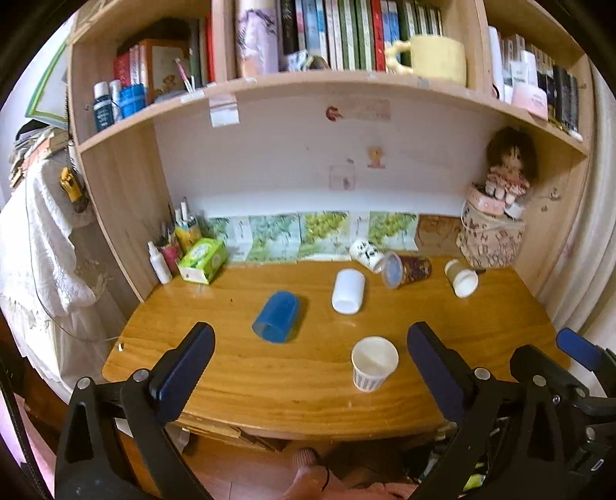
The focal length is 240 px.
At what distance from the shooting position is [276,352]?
1.381 ft

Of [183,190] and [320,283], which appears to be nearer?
[320,283]

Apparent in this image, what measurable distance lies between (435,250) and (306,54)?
635 mm

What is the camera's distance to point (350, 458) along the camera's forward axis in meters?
0.70

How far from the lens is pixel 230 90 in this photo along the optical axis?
246 mm

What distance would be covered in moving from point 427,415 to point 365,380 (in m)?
0.14

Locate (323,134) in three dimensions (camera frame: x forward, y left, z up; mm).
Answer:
(538, -37, 306)

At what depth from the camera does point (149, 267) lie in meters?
0.56

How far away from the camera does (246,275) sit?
611mm

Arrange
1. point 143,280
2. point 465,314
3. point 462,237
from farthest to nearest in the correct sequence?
point 462,237 → point 143,280 → point 465,314

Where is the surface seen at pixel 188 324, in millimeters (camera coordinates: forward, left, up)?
(478, 273, -155)

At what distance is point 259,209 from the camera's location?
26.39 inches

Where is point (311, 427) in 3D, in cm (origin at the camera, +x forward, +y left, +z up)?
(30.0, -0.5, -26.7)

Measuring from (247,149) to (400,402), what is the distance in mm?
661

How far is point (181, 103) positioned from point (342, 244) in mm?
561

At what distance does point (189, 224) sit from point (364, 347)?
22.23 inches

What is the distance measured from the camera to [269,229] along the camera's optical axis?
2.319ft

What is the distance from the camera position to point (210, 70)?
15.11 inches

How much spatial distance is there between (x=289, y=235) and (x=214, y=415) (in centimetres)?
53.3

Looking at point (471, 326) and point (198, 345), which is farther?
point (471, 326)

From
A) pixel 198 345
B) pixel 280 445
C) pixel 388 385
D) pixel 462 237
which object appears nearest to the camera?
pixel 198 345

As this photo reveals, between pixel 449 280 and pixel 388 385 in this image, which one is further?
pixel 449 280

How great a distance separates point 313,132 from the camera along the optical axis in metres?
0.54
